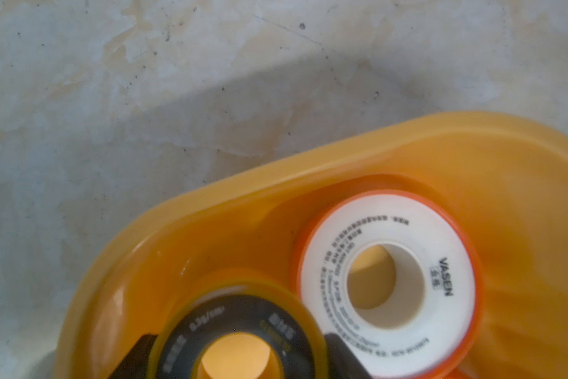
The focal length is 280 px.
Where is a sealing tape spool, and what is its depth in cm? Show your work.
Position in the image: (410, 339)
Opposite edges: (323, 213), (467, 351)
Apparent span = sqrt((467 - 323)^2 + (351 - 213)^2) = 199 px
Physical span ≈ 7.2 cm
Depth = focal length * physical span / apparent span = 280 * 7.2 / 199 = 10.1 cm
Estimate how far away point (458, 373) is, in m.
0.125
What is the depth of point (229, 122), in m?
0.146
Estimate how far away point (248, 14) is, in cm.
15.0
